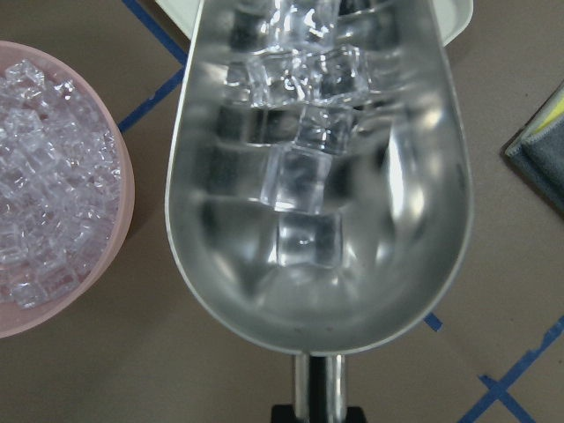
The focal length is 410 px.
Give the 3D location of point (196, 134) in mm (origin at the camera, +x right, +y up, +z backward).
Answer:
(-34, 30, -162)

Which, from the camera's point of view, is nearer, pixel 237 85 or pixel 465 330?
pixel 237 85

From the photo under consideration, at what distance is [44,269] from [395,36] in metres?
0.286

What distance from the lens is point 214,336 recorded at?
35.3cm

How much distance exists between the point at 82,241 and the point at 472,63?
1.204ft

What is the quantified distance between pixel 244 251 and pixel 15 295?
233 mm

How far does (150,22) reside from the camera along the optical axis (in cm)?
37.4

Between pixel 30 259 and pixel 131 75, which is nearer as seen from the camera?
pixel 30 259

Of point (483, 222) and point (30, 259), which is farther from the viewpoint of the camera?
point (483, 222)

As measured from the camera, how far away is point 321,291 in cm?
15.5

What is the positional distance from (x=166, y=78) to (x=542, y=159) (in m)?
0.337

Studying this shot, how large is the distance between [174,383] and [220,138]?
263 mm

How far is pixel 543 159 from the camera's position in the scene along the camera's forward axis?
349 millimetres

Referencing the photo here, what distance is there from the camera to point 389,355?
1.158ft

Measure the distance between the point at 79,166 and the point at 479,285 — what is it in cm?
34.3

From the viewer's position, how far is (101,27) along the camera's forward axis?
0.373 m

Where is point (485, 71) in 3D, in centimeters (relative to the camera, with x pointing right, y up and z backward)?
(18.6, 12.7, -37.4)

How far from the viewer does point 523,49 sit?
1.234 ft

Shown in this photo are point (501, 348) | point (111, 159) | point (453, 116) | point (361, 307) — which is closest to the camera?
point (361, 307)

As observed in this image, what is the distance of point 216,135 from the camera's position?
167 mm

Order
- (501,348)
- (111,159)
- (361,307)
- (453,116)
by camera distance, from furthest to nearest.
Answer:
(501,348), (111,159), (453,116), (361,307)

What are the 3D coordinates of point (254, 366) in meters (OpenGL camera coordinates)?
(-0.025, -0.134, -0.351)

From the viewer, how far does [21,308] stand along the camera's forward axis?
294 mm
